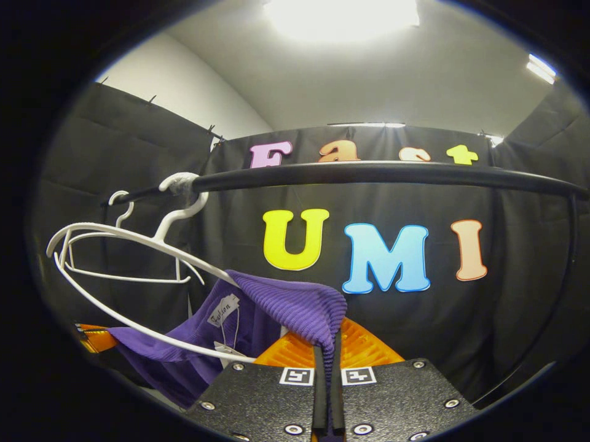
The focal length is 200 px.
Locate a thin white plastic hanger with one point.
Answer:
(135, 245)

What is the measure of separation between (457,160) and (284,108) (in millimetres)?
2323

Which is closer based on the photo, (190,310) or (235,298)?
(235,298)

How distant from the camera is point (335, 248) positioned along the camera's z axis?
0.813 meters

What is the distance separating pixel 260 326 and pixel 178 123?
1428mm

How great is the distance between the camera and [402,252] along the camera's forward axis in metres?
0.694

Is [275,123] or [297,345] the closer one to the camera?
[297,345]

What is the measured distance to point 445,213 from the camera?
69.0 centimetres

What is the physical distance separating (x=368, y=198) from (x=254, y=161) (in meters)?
0.722

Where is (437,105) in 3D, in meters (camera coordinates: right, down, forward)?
(1.700, -1.717, 1.581)

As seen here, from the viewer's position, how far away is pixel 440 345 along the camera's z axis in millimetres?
506

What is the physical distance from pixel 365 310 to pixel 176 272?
977 millimetres

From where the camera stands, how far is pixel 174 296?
0.862 metres

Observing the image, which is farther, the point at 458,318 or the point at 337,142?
the point at 337,142

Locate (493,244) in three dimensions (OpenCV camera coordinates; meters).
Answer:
(0.894, 0.119, 0.551)

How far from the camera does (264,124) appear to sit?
8.473 ft

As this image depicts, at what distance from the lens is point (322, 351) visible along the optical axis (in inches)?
3.26

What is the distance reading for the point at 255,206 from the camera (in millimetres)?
1037

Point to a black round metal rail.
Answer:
(387, 174)
